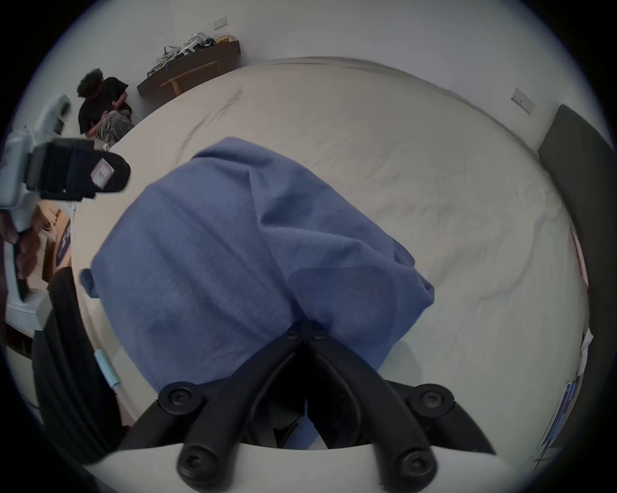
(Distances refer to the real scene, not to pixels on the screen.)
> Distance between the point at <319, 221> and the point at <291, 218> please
About 0.8 inches apart.
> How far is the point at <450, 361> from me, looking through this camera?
Roughly 3.8 inches from the viewpoint.
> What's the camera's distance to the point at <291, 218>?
It's roughly 5.2 inches from the lens.
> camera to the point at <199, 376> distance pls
3.9 inches, roughly.
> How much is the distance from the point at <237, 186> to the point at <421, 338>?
7.6 inches or so.
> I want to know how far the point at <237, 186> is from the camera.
The point at <237, 186> sits about 5.7 inches away.
